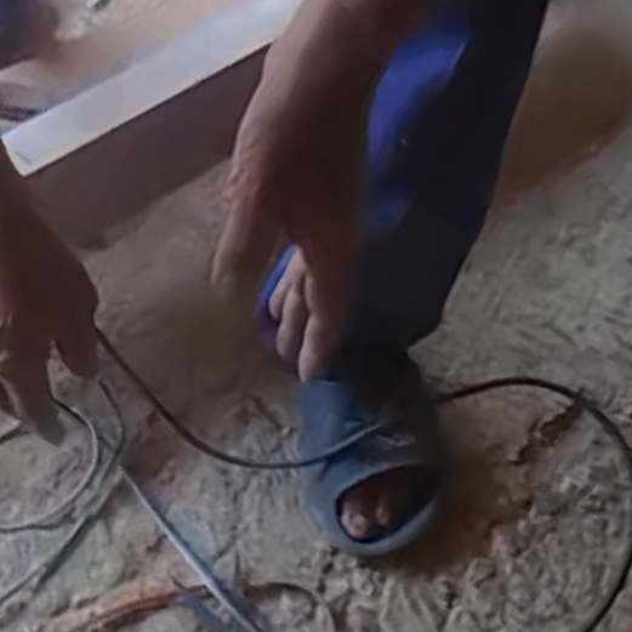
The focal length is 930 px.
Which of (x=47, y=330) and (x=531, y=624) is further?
(x=531, y=624)

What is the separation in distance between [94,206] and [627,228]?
1.779ft

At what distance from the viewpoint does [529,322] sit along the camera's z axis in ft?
2.975

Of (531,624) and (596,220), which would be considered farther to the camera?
(596,220)

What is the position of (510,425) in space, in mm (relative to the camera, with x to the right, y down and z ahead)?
(175, 102, 845)

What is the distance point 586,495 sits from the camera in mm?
813

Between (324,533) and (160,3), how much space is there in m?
0.699

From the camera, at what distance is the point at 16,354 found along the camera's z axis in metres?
0.508

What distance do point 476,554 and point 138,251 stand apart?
0.445m

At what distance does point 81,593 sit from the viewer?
2.380 ft

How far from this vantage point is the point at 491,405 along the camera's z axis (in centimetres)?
85.4

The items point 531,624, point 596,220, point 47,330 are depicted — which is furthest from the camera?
point 596,220

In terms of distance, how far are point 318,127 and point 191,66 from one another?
1.451 feet

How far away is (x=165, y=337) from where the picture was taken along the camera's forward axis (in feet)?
2.912

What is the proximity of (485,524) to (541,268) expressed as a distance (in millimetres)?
286

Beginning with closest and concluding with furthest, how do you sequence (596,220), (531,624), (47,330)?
(47,330) → (531,624) → (596,220)

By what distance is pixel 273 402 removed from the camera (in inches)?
32.84

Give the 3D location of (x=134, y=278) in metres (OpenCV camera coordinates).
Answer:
(-0.182, -0.034, 0.927)

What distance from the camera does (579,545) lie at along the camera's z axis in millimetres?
789

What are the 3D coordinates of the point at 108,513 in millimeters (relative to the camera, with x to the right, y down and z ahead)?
(-178, 170, 771)

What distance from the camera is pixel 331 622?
0.725m

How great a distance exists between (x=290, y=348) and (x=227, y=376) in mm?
343
